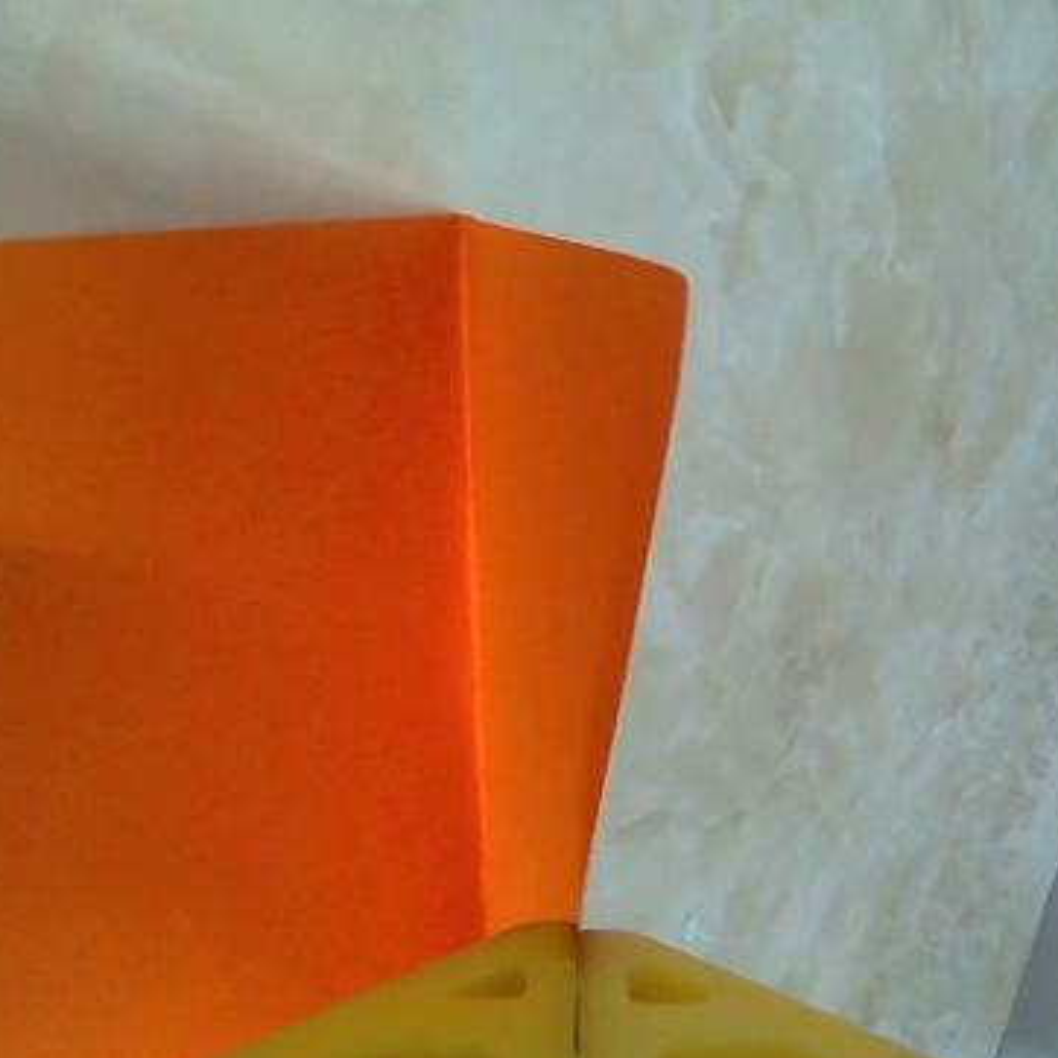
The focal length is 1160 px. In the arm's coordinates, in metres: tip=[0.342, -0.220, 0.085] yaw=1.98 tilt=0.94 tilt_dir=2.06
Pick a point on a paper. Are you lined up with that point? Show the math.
Paper: at (92, 735)
Spot straight below the gripper: (144, 753)
Gap right in the picture: about -0.004 m
Gap up in the picture: about 0.003 m
Picture right, in the arm's axes = (cos(yaw), sin(yaw)) = (cos(1.98), sin(1.98)) = (-0.398, 0.917)
Picture up, in the arm's axes = (-sin(yaw), cos(yaw)) = (-0.917, -0.398)
Move = gap right * picture right + gap up * picture up = -0.004 * (-0.398, 0.917) + 0.003 * (-0.917, -0.398) = (-0.001, -0.005) m
Target = tip + move = (0.342, -0.220) + (-0.001, -0.005) = (0.341, -0.225) m
Length of the move = sqrt((-0.001)^2 + (-0.005)^2) = 0.005 m
Lined up (within 0.02 m)? 0.005 < 0.02, so yes
